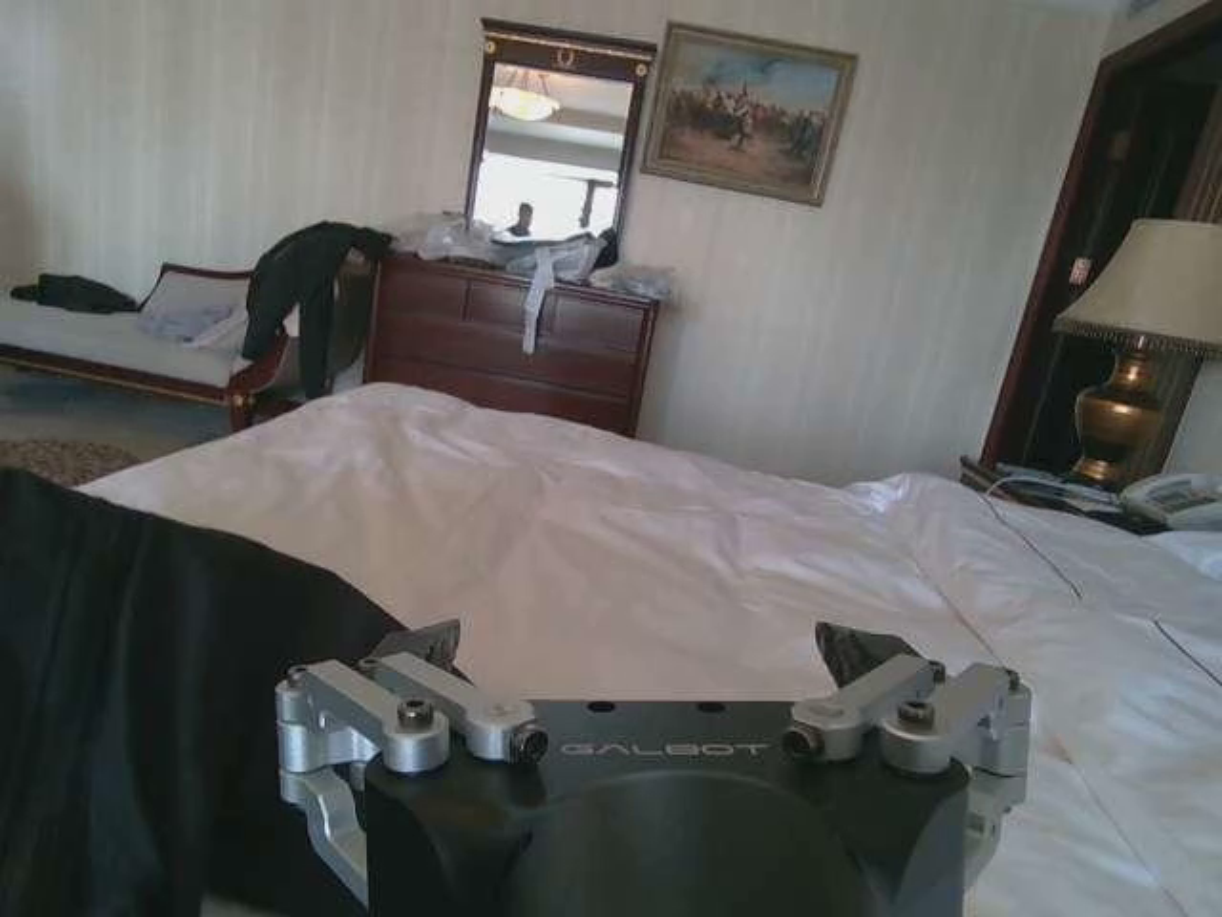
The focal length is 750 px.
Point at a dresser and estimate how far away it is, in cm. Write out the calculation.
Location: (447, 319)
Edges: (375, 313), (646, 369)
Apparent span = sqrt((646 - 375)^2 + (369 - 313)^2) = 277 px
Physical span: about 114.3 cm
Depth = focal length * physical span / apparent span = 750 * 114.3 / 277 = 309.5 cm
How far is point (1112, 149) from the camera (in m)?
2.993
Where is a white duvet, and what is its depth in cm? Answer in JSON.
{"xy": [604, 564], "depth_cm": 88.1}
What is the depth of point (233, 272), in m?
3.535
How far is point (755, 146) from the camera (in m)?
3.242
